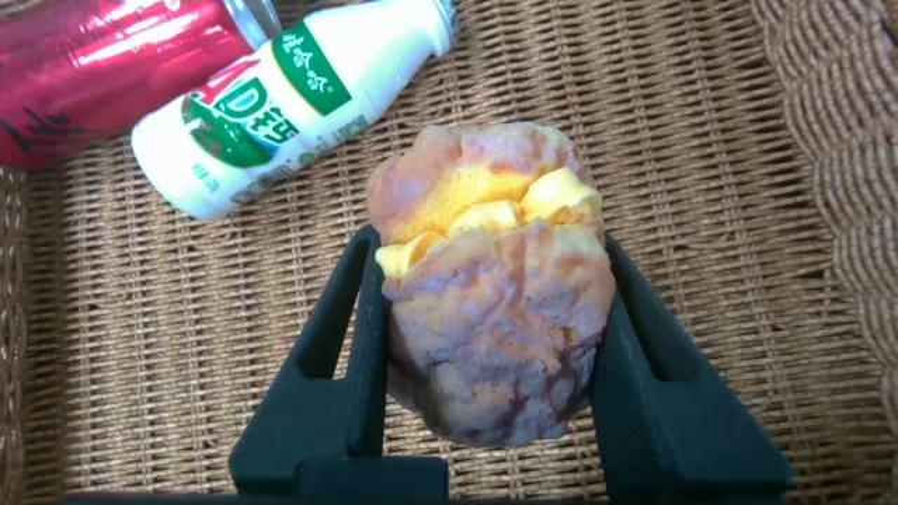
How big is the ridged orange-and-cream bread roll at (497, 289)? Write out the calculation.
Physical size: about 7.8 cm
Edge pixels: (478, 127), (515, 444)
Apparent size = sqrt((515 - 478)^2 + (444 - 127)^2) = 319 px
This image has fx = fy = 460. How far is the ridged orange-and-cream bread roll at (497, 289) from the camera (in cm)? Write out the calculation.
Depth = focal length * physical size / apparent size = 460 * 7.8 / 319 = 11.2 cm
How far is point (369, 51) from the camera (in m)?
0.192
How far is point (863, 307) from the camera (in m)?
0.178
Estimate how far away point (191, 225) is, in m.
0.235
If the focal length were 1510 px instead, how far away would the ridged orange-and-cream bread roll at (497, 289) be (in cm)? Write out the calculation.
Depth = focal length * physical size / apparent size = 1510 * 7.8 / 319 = 36.9 cm
